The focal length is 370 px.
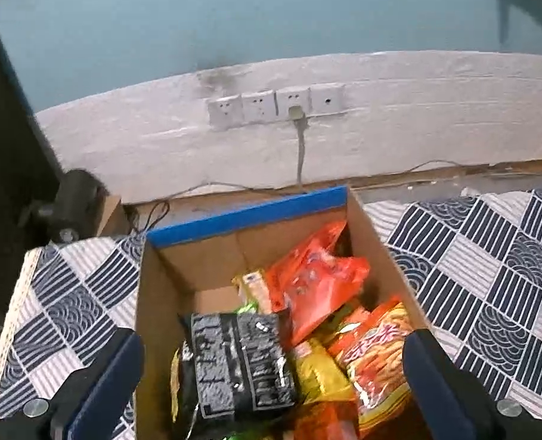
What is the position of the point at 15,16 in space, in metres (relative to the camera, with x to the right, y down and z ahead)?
(-0.642, -0.521, 0.648)

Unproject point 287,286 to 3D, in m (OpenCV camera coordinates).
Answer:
(0.015, 0.059, 0.322)

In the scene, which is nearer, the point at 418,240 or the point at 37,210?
the point at 418,240

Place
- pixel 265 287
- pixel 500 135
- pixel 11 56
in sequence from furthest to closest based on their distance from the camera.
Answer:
pixel 500 135 → pixel 11 56 → pixel 265 287

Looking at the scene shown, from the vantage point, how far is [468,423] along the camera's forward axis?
6.4 cm

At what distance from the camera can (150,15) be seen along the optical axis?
713 millimetres

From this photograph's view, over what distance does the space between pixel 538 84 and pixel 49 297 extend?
1265 millimetres

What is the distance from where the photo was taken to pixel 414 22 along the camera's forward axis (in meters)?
0.733

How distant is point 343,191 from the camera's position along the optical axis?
379mm

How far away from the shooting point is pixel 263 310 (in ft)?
1.121

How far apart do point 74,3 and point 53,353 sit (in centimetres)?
75.8

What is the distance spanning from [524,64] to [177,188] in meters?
1.088

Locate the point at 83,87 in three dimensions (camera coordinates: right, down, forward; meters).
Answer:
(-0.489, -0.350, 0.824)

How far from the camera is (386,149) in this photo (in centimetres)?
99.5

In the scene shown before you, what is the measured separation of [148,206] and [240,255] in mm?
788

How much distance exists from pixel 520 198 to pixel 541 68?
65.4 cm

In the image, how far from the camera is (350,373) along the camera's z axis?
0.841 feet

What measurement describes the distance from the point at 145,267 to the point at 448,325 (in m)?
0.324

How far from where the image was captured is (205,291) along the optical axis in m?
0.449

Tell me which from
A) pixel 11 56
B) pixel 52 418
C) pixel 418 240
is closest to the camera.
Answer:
pixel 52 418

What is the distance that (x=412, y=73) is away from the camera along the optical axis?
0.829 metres

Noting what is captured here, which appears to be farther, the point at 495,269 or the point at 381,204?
the point at 381,204

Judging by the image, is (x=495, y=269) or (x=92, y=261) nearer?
(x=495, y=269)
